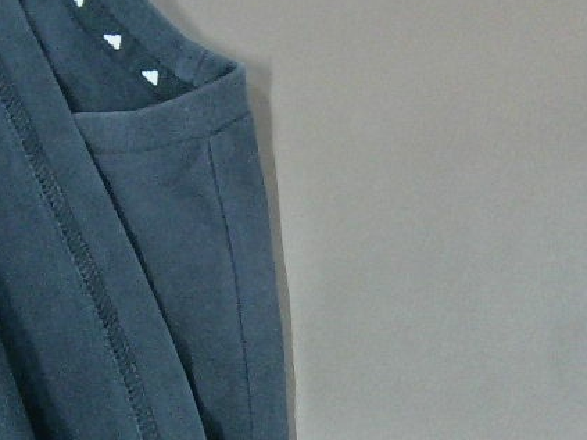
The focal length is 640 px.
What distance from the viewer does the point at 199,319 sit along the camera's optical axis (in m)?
0.216

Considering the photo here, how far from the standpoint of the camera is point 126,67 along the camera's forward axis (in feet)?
0.765

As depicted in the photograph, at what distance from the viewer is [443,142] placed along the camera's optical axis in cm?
23.5

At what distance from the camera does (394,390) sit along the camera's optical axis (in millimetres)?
215

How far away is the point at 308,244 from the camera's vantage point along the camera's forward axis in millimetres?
229

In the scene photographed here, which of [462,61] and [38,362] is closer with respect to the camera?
[38,362]

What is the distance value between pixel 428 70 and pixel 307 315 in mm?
99

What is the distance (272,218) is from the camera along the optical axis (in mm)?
230

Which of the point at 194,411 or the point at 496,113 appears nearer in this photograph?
the point at 194,411

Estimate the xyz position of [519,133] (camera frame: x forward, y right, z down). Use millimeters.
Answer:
(235, 79, -30)

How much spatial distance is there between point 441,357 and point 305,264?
55 millimetres

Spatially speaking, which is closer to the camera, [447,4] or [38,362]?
[38,362]

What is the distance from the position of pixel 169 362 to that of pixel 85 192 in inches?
2.66

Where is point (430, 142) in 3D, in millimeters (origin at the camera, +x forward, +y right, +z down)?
(235, 48, -27)

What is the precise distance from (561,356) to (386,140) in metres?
0.093

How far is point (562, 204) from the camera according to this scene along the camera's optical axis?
229 millimetres

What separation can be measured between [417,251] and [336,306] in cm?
3.3

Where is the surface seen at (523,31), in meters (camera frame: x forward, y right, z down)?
(0.243, 0.082, -0.067)

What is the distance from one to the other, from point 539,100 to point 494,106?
0.015 m

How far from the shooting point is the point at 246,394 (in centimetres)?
21.0

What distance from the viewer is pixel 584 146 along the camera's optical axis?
0.233 meters
